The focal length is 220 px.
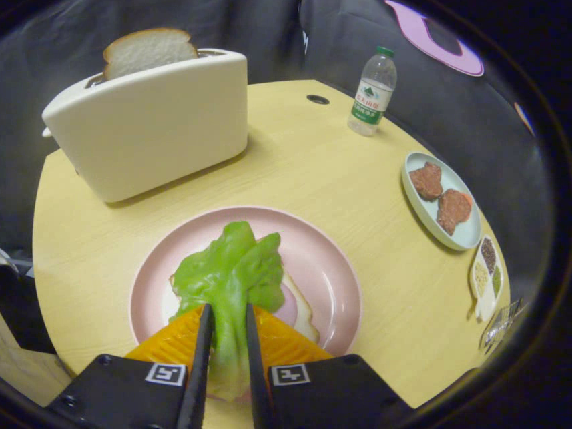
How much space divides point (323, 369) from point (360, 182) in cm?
29.8

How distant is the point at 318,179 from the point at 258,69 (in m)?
0.558

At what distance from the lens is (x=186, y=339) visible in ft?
0.273

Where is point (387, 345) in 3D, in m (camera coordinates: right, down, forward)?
(0.129, 0.164, 0.188)

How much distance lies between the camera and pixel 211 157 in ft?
0.822

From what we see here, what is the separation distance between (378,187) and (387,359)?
0.273 metres

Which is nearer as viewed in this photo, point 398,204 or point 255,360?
point 255,360

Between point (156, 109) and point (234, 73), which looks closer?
point (156, 109)

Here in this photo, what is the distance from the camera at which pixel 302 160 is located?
0.321 m

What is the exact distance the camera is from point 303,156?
327 millimetres

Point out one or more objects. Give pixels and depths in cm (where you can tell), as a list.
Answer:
- leafy greens (230, 271): 13.9 cm
- pale blue tray (464, 236)
- pink plate (337, 269): 20.1 cm
- small seasoning dish (488, 275)
- cream toaster (150, 125): 16.0 cm
- pink ham slice (288, 303): 16.5 cm

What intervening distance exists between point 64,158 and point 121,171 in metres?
0.257

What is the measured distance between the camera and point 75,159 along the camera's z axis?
128 millimetres

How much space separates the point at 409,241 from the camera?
272 millimetres

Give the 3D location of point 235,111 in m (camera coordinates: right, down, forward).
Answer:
(-0.050, -0.132, 0.214)

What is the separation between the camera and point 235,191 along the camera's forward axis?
0.265 m

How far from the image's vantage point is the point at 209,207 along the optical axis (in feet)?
0.798

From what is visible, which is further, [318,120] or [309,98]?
[309,98]
